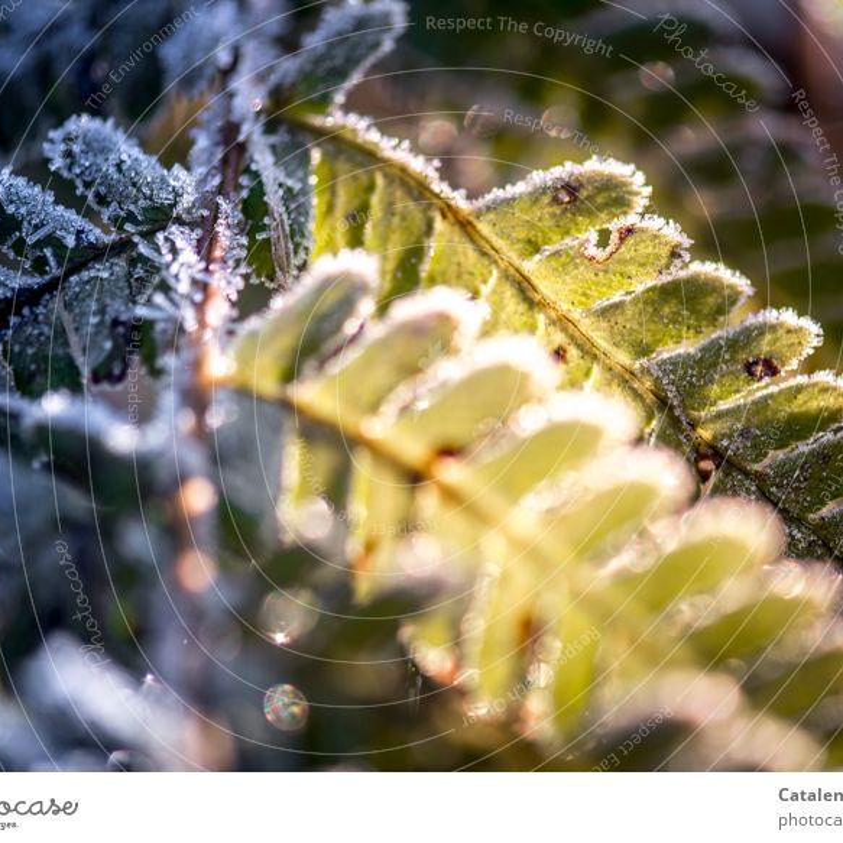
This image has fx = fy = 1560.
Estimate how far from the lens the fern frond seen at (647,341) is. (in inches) The range from the camera to the fern frond seen at (647,341) is 5 in.
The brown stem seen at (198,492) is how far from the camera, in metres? The distance between the lens and the brown stem seen at (198,492) is 0.14 m.
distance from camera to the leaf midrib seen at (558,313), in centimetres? In this image, the depth of the leaf midrib seen at (558,313) is roughly 13 cm.
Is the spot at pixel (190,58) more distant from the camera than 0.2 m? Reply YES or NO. NO
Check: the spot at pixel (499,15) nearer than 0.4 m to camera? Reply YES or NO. YES
